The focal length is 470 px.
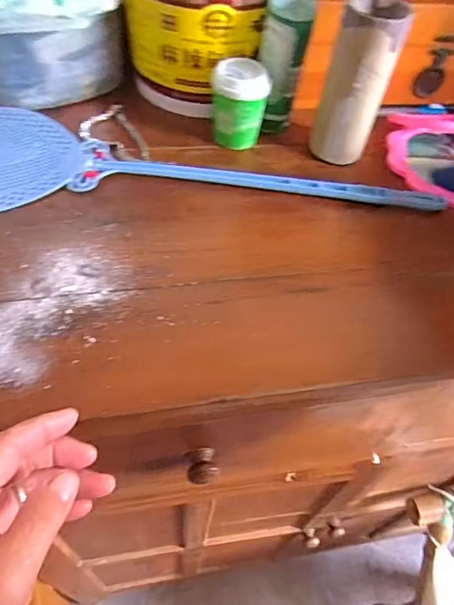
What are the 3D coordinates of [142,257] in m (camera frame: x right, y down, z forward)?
(-0.074, -0.039, 0.408)

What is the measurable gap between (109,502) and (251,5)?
1.757 ft

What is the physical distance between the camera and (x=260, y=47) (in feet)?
1.57

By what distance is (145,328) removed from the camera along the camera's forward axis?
0.36 meters

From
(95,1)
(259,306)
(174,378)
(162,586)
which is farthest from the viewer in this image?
(162,586)

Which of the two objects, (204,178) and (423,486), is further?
(423,486)

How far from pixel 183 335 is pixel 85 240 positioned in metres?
0.13

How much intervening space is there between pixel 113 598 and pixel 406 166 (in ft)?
3.91

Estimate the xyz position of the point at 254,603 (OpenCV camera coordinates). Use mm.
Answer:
(70, 761, 1168)

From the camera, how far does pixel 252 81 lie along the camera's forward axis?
1.510ft

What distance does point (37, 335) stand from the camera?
35.2cm

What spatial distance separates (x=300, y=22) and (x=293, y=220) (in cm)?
19.0

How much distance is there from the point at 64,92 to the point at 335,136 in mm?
300

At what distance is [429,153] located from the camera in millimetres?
529

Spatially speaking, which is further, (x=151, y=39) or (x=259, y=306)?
(x=151, y=39)

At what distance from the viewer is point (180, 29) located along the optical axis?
465 millimetres

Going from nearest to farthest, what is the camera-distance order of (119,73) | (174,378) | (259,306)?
(174,378), (259,306), (119,73)

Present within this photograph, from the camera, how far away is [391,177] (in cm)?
50.8

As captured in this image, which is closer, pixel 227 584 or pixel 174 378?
pixel 174 378

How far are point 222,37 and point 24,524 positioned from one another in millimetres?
453

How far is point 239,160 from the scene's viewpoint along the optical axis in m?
0.51

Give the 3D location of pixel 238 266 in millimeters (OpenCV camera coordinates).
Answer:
(10, -31, 409)

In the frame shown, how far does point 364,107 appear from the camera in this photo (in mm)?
464
